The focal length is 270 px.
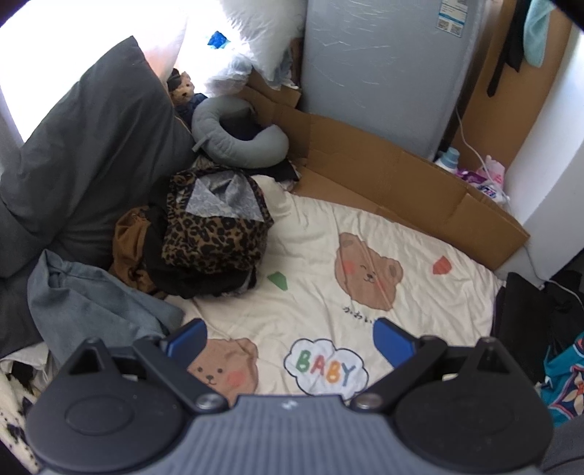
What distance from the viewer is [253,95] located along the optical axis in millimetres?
585

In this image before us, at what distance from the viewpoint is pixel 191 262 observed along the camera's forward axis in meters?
0.457

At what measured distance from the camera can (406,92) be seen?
47.7cm

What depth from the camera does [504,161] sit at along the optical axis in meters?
0.594

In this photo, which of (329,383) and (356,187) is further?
(356,187)

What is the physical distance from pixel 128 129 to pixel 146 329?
39.0cm

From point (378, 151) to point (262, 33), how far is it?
37.4 cm

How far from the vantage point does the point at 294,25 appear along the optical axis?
43.2 cm

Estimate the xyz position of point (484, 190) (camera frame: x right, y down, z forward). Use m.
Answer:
(0.459, -0.150, 0.519)

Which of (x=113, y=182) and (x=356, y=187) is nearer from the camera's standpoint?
(x=113, y=182)

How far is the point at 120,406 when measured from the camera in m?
0.048

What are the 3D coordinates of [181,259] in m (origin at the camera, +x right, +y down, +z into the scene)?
(-0.192, 0.011, 0.450)

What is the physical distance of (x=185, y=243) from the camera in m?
0.456

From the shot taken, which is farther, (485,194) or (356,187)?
(356,187)

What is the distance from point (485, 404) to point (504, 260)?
28.58 inches

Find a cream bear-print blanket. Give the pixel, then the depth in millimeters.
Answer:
[329,234], 655 millimeters

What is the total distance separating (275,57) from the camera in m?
0.461

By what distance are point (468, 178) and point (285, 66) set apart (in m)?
0.503
